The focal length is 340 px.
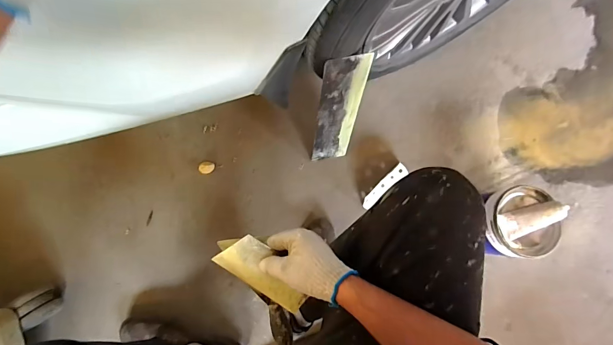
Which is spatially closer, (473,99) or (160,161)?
(160,161)

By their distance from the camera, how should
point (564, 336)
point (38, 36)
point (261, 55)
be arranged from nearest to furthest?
point (38, 36) < point (261, 55) < point (564, 336)

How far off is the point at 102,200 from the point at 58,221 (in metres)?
0.103

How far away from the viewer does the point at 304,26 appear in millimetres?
436

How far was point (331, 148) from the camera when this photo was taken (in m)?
0.826

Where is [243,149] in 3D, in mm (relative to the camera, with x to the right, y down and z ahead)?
(-159, -57, 840)

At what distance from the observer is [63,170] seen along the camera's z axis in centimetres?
72.8

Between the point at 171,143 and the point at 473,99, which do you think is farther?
the point at 473,99

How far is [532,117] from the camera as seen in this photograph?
3.153ft

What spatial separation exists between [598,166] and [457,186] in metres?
0.752

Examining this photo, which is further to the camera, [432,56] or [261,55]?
[432,56]

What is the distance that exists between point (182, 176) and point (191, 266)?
21.6 cm

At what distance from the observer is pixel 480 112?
0.936m

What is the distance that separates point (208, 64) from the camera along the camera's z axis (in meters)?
0.492

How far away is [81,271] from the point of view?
0.725 meters

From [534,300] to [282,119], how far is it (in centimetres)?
74.4

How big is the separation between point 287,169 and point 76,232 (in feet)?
1.685

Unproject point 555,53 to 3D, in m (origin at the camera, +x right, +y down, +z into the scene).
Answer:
(0.656, -0.315, 0.995)

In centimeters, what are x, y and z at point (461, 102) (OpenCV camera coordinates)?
(39.1, -17.8, 92.7)

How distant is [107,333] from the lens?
697 millimetres

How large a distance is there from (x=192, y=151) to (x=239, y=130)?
127mm

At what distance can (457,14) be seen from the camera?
0.796 m

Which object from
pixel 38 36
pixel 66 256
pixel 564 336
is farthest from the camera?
pixel 564 336
